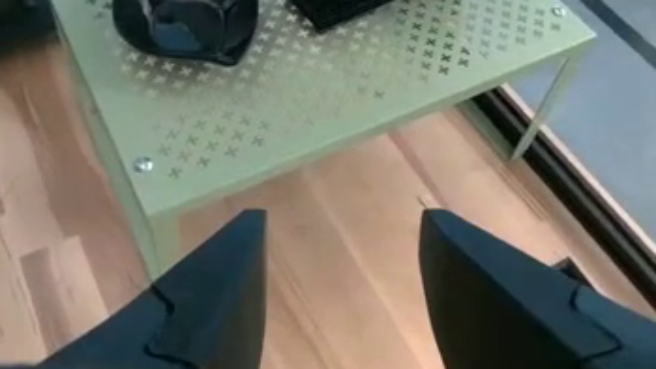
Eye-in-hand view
pixel [634, 66] z-depth (millimeters) = 1881
pixel [283, 27] z-depth (millimeters) = 379
lens-to-pixel [501, 36] distance (millimeters) = 400
depth of pixel [268, 21] (millimeters) = 381
pixel [651, 12] z distance from camera (millimeters) = 2040
less depth (pixel [463, 244] vs pixel [490, 225]) = pixel [463, 244]
